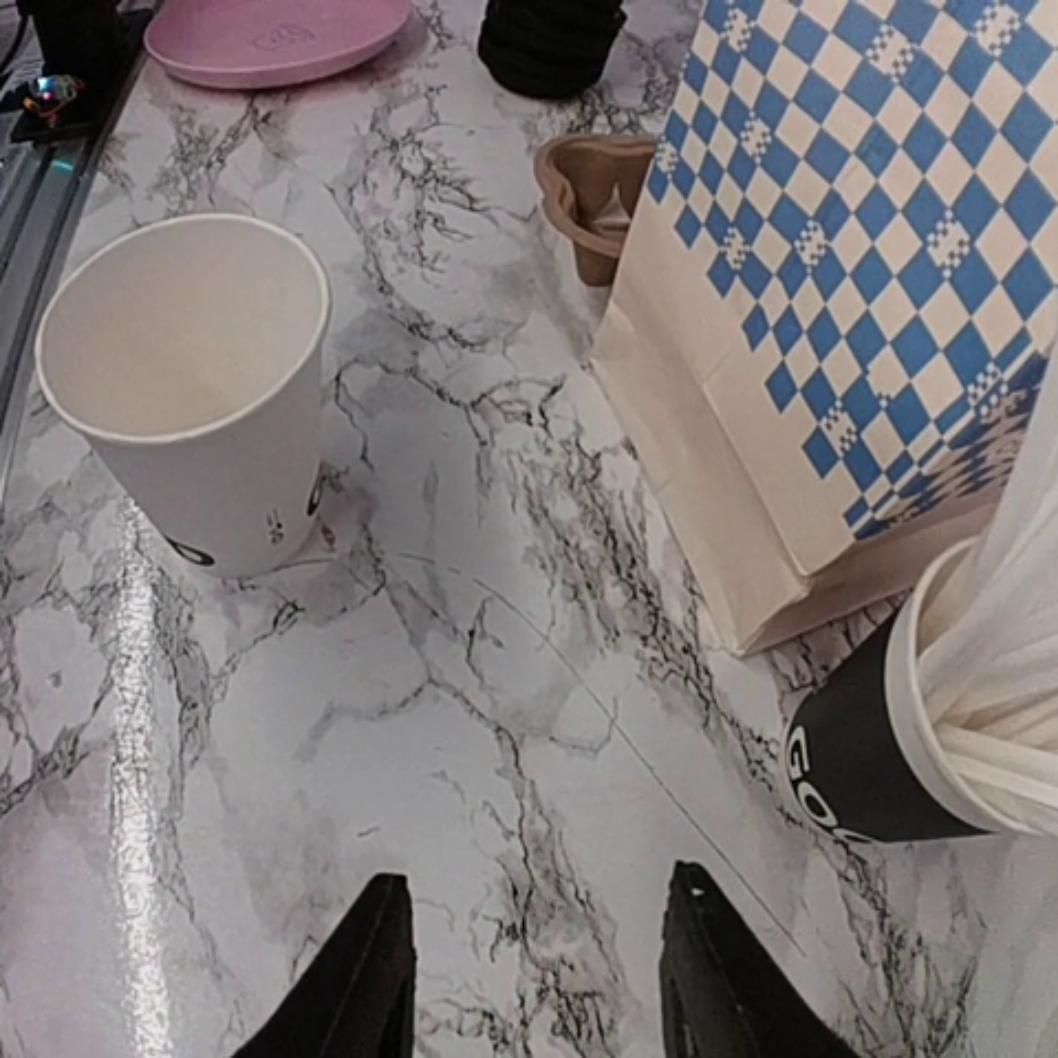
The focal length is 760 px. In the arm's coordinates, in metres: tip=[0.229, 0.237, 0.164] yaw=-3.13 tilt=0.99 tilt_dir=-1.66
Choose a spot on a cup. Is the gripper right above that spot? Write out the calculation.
Cup: pixel (179, 342)
Where the gripper would land: (465, 920)
Gap right in the picture: about -0.107 m
Gap up in the picture: about 0.171 m
Picture right, in the arm's axes = (cos(yaw), sin(yaw)) = (cos(-3.13), sin(-3.13)) = (-1.000, -0.012)
Picture up, in the arm's axes = (-sin(yaw), cos(yaw)) = (0.012, -1.000)
Move = gap right * picture right + gap up * picture up = -0.107 * (-1.000, -0.012) + 0.171 * (0.012, -1.000) = (0.109, -0.170) m
Target = tip + move = (0.229, 0.237) + (0.109, -0.170) = (0.338, 0.067) m
Distance to move = sqrt(0.109^2 + (-0.170)^2) = 0.202 m
Lined up (within 0.02 m)? 0.202 >= 0.02, so no
